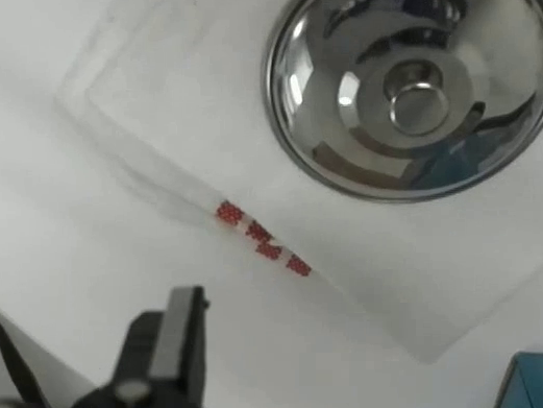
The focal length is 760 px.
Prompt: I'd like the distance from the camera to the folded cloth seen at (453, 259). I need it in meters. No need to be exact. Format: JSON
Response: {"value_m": 0.29}

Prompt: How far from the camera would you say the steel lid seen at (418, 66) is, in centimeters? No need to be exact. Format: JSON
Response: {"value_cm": 24}

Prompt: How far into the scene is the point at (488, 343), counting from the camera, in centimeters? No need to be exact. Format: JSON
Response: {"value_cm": 33}

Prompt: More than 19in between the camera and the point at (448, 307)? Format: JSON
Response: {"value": false}

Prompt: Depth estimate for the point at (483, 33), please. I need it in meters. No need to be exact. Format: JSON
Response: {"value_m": 0.23}

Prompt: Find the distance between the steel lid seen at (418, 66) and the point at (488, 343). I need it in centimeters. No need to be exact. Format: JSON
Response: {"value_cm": 15}

